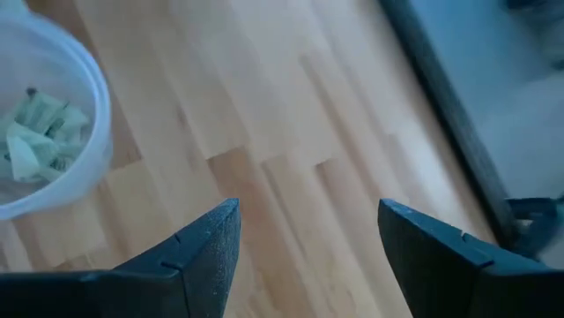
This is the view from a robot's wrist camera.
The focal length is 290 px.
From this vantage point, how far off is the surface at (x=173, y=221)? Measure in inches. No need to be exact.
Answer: 9 inches
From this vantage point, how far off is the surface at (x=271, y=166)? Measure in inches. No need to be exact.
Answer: 10 inches
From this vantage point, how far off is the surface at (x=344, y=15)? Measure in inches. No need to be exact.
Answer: 13 inches
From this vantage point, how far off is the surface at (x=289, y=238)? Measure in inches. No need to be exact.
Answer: 10 inches
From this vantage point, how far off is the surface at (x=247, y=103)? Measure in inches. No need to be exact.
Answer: 11 inches
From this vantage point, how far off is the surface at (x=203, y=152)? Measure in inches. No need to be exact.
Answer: 10 inches
